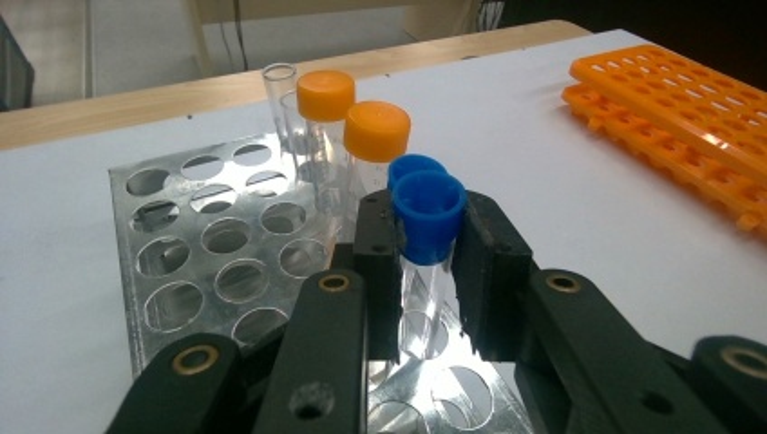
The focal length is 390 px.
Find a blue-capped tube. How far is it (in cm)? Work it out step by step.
Position in the image: (429, 194)
Edge pixels: (429, 170), (429, 357)
Size in the image = 357 − 170 = 187 px
True size ≈ 5.4 cm
Distance = focal length × true size ÷ size in the image = 390 × 5.4 ÷ 187 = 11.3 cm
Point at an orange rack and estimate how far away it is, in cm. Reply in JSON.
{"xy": [681, 113], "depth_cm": 31.0}
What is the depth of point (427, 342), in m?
0.116
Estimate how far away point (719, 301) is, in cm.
24.2
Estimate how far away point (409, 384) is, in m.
0.117
